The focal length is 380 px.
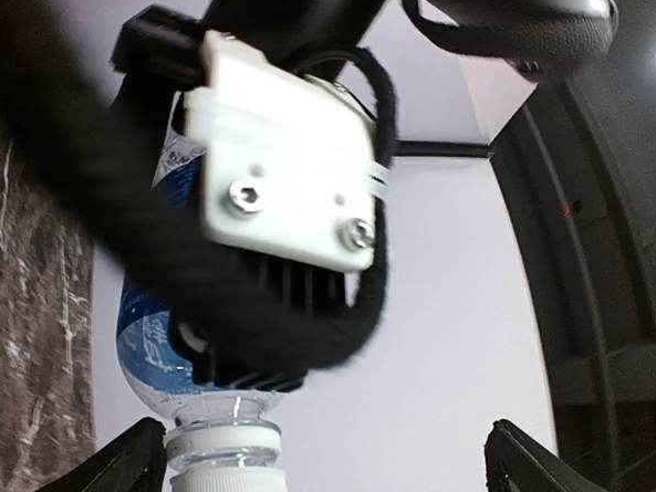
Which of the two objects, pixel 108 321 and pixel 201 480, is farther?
pixel 108 321

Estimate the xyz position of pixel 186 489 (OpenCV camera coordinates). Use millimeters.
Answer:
(-32, 54, 69)

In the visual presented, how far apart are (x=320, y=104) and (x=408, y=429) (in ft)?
2.307

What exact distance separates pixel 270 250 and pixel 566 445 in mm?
2993

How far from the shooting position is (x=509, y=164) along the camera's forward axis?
9.944 feet

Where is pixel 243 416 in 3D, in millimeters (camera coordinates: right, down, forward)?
(-19, 39, 80)

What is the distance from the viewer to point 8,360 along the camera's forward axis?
0.335 meters

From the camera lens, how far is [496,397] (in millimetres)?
687

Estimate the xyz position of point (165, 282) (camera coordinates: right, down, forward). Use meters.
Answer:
(-0.025, 0.005, 0.053)

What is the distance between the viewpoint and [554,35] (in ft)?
0.315

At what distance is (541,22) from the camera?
0.314 ft

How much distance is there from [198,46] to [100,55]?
0.566 metres

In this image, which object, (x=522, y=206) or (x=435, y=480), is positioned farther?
(x=522, y=206)

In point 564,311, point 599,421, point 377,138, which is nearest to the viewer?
point 377,138

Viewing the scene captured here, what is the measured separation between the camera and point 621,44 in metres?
1.848

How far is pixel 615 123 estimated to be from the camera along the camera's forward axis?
6.500 ft

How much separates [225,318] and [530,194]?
3311 mm

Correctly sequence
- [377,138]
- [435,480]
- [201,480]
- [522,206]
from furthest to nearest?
[522,206]
[435,480]
[377,138]
[201,480]

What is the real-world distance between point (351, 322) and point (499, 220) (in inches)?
34.34

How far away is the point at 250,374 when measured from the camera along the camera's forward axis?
6.6cm

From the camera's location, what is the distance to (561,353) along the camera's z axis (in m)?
2.322

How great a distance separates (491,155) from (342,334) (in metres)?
0.962

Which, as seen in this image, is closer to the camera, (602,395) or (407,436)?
(407,436)
